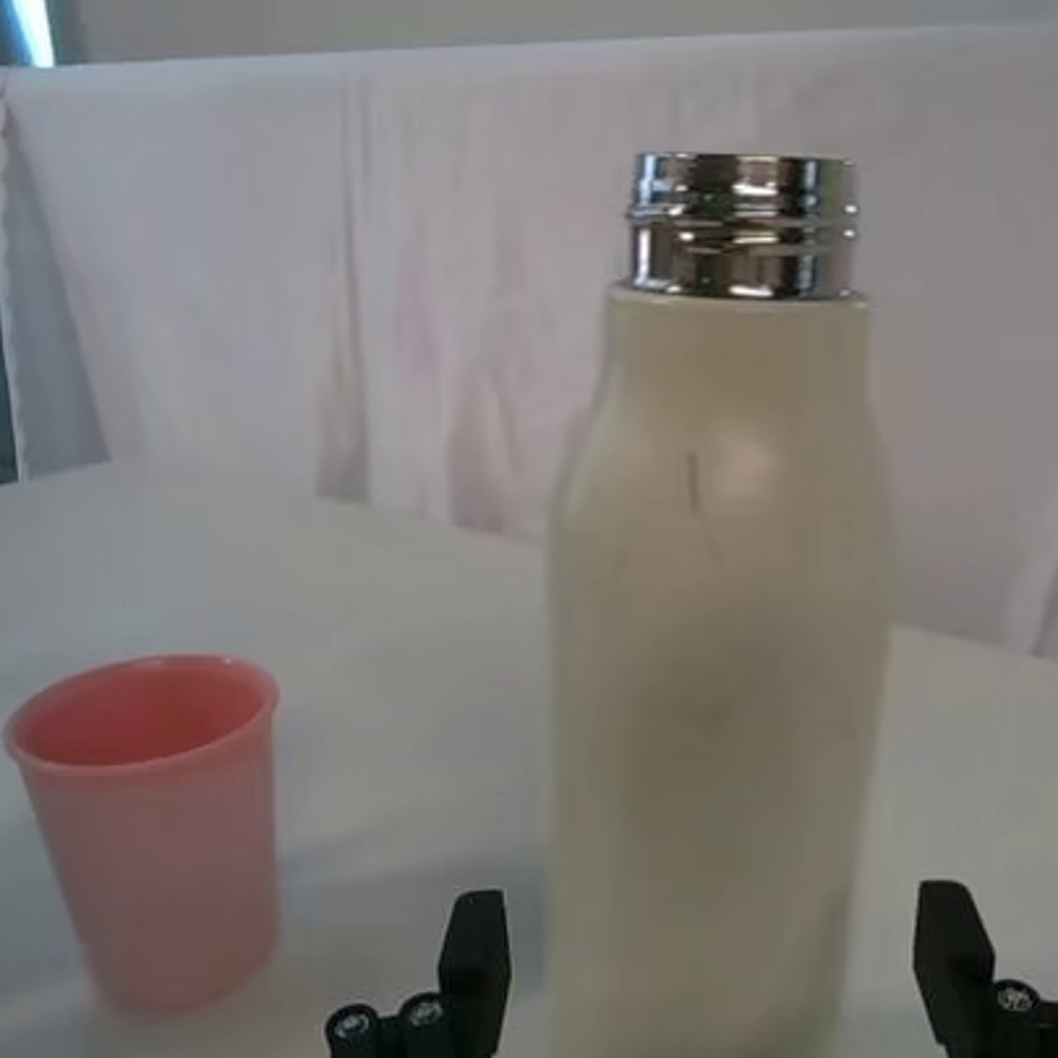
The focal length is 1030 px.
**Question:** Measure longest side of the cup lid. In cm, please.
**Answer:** ~3.7 cm

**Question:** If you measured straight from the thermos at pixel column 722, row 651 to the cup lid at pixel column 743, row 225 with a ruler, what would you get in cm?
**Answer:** ~6.9 cm

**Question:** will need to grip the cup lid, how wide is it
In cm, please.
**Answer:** ~2.1 cm

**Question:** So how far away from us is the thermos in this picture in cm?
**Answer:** ~17.2 cm

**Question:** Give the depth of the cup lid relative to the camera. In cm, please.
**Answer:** ~16.2 cm

